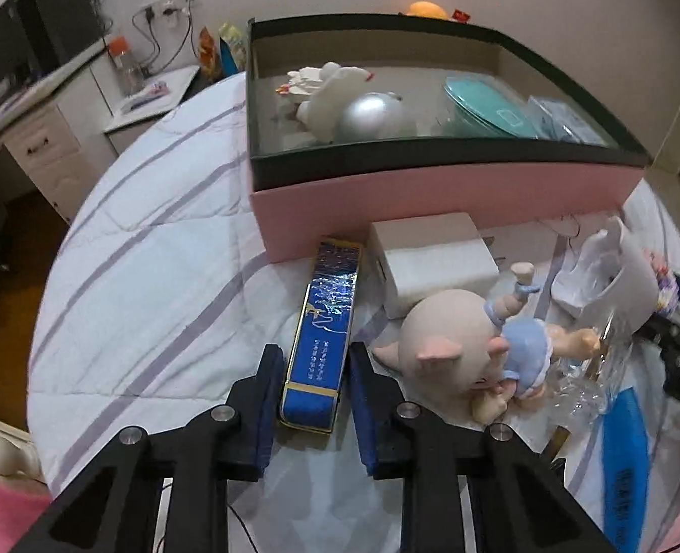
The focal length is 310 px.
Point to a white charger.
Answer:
[430, 260]

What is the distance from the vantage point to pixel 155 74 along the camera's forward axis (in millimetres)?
914

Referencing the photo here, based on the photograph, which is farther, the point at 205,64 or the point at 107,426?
the point at 205,64

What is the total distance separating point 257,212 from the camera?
0.11m

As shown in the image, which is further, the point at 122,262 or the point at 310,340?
the point at 122,262

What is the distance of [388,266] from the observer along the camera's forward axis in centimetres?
12.1

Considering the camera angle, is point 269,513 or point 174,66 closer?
point 269,513

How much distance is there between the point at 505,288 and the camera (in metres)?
0.14

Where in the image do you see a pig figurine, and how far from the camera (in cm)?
(470, 350), 8.9 cm

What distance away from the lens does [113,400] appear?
102 mm

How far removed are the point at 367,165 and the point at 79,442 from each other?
0.568ft

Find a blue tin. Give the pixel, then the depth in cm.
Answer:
(319, 335), 11.2 cm

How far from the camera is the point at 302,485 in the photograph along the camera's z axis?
0.303 feet

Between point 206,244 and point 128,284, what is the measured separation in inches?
1.86

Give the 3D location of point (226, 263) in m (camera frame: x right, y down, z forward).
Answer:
(-0.053, -0.006, 0.140)

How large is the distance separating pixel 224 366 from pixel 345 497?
0.227 feet

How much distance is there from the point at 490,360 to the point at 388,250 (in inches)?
2.30

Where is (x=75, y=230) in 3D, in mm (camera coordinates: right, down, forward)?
(-179, -31, 152)

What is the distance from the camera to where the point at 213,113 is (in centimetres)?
21.5

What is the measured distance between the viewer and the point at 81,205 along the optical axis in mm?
807
